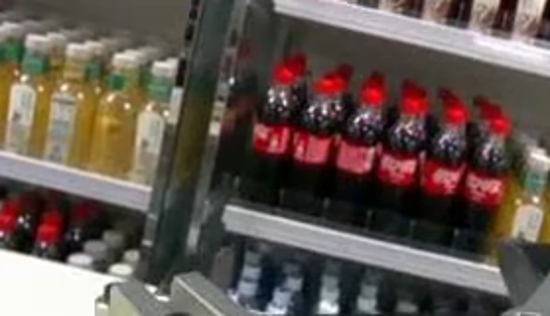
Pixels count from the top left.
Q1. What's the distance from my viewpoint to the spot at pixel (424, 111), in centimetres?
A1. 103.2 cm

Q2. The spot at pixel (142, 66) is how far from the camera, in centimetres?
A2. 110.6 cm

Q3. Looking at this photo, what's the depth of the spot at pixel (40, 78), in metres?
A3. 1.108 m

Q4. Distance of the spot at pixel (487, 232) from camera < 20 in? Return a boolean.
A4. false

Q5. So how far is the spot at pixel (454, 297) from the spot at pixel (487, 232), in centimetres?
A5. 23.6 cm

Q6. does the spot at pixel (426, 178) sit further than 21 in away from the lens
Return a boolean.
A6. true

